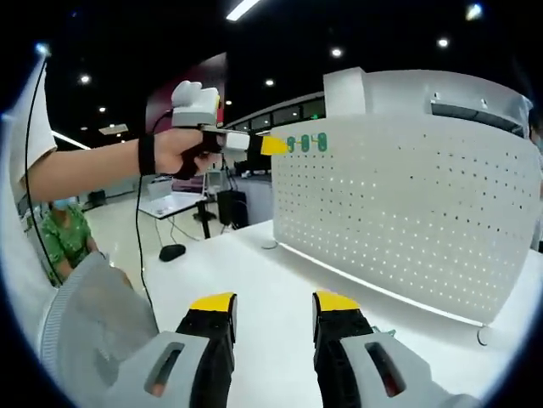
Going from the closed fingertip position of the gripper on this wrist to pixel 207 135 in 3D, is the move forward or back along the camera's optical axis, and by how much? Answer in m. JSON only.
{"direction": "forward", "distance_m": 0.096}

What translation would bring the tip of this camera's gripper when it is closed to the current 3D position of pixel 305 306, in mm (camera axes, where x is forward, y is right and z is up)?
(195, 51, -139)

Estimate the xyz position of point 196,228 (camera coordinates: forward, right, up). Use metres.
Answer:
(2.812, -1.312, -0.302)

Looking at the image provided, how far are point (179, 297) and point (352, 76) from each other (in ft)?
10.26

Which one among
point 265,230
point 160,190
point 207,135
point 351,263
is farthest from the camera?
point 160,190

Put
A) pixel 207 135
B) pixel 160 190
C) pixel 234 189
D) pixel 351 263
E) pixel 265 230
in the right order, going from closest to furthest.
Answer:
pixel 207 135 < pixel 351 263 < pixel 265 230 < pixel 234 189 < pixel 160 190

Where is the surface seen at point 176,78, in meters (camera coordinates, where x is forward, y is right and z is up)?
(0.611, -0.484, 0.653)

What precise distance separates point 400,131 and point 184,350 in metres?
0.38

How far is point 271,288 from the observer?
1.259ft

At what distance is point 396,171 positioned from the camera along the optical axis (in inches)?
10.61

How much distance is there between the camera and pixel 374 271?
34.0 centimetres

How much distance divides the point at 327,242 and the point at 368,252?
114mm

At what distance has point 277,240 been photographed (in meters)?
0.60

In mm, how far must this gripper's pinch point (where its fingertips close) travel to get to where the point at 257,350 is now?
199

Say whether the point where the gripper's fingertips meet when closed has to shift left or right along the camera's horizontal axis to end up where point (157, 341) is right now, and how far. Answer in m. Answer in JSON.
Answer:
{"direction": "left", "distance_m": 0.055}

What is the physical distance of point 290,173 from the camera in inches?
19.26

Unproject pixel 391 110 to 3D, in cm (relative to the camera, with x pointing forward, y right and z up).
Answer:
(194.1, 173.9, 147.4)

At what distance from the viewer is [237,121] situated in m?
5.33

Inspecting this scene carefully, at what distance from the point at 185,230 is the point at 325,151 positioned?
285.9 centimetres

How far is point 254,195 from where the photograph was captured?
8.653ft

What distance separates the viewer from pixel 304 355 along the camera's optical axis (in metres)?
0.21

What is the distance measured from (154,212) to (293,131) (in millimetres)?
631

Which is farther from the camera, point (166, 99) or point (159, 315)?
point (166, 99)

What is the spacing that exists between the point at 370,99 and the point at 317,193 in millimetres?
2753

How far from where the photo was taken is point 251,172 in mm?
3059

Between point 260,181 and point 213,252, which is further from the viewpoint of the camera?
point 260,181

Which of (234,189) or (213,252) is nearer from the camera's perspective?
(213,252)
